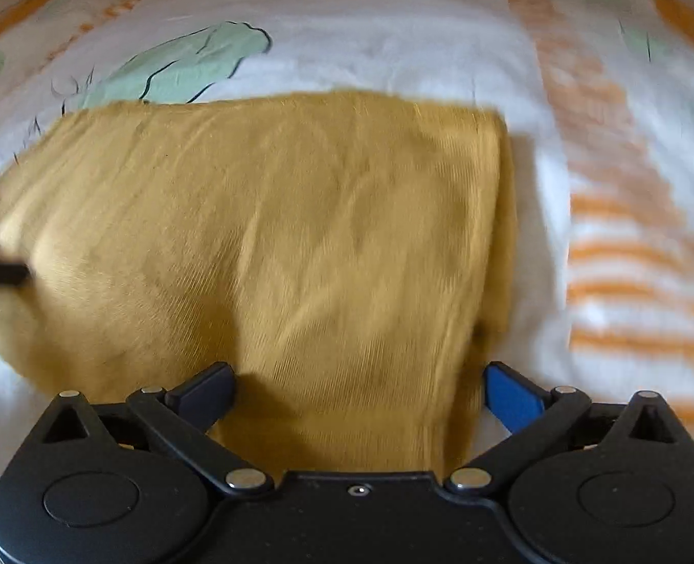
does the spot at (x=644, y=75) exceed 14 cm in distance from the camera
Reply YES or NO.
YES
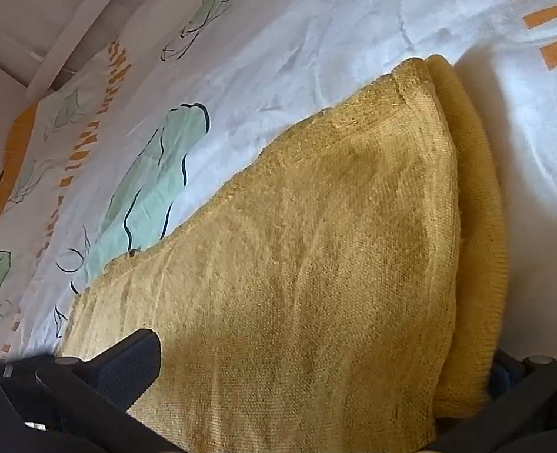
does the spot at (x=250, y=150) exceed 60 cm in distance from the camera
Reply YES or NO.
NO
